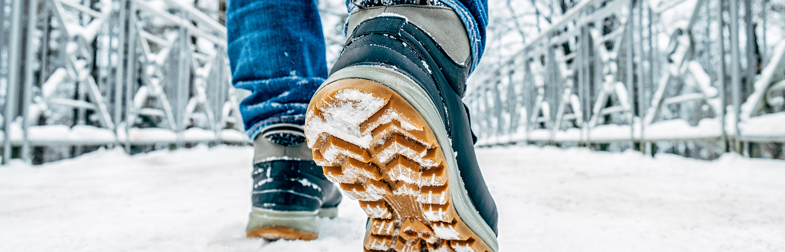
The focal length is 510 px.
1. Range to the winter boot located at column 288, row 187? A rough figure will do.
0.57 meters or so.
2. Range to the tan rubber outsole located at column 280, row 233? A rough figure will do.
0.55 meters or so.
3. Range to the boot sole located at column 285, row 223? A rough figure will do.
0.55 meters or so.
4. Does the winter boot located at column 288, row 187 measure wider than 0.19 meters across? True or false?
false
